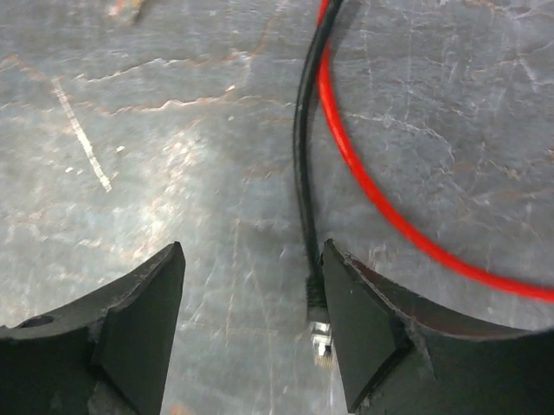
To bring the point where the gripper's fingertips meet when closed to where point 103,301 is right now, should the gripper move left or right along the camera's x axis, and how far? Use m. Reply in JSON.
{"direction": "left", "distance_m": 0.031}

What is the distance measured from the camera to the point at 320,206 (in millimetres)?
182

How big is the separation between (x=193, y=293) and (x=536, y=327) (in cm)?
16.3

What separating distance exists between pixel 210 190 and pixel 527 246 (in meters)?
0.148

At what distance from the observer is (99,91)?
195 mm

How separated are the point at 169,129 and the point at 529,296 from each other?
0.187 m

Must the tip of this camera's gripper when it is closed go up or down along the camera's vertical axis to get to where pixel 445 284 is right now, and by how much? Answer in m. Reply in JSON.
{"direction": "down", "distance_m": 0.019}

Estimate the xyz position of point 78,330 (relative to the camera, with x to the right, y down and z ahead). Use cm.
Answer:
(-3.6, 2.2, 6.5)

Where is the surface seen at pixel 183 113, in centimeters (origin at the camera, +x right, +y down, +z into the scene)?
(-4.8, -4.8, 18.9)

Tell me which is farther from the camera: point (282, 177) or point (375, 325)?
point (282, 177)

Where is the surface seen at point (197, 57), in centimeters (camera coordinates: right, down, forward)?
(-3.9, -7.5, 18.4)

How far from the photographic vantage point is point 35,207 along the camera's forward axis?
211mm

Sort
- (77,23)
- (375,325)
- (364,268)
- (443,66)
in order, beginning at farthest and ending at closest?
(77,23) > (443,66) > (364,268) > (375,325)

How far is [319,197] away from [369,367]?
9.8 cm

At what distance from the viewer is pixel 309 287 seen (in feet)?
0.605

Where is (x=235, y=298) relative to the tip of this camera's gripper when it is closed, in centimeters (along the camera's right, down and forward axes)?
(-1.2, 3.1, 4.7)

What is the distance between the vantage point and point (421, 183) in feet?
0.567

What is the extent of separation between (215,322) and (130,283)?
0.109 metres

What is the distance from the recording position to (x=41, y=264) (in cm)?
21.5

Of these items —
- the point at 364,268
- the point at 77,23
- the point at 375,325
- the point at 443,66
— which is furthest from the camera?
the point at 77,23

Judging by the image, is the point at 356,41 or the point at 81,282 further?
the point at 81,282

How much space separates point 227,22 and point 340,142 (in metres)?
0.080

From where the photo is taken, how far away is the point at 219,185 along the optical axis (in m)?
0.190

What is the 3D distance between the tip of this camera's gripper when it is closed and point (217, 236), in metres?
0.049

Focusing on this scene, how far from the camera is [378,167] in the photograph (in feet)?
0.575

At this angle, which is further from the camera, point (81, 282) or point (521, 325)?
point (81, 282)

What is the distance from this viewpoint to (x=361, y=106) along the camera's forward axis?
0.568ft
